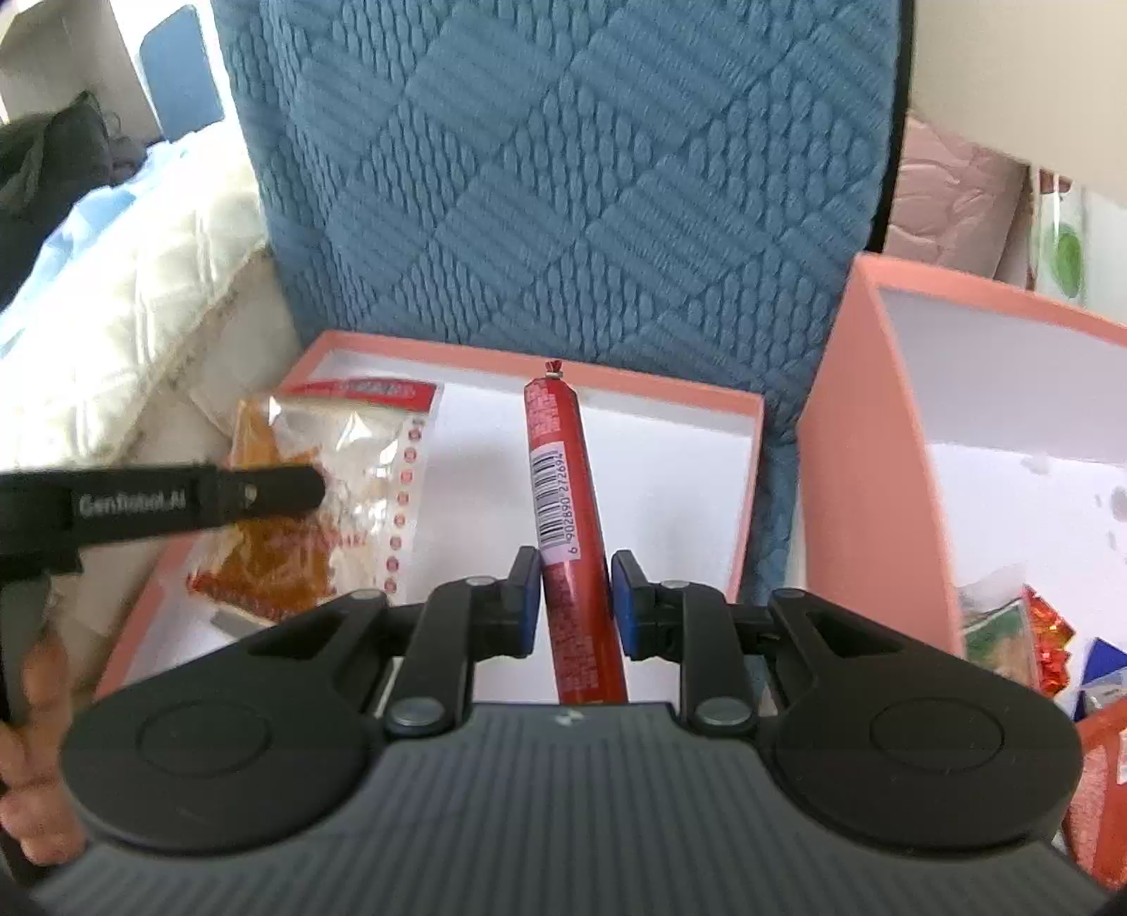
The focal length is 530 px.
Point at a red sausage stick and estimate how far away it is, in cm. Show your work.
Location: (563, 493)
Edges: (537, 539), (600, 529)
Apparent span = √((600 - 537)² + (539 - 529)²) = 64 px
Physical span ≈ 1.7 cm
Distance from the camera = focal length × physical span / apparent span = 530 × 1.7 / 64 = 14.1 cm
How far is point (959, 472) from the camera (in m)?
0.237
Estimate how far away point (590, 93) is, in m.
0.186
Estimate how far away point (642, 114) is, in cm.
18.7
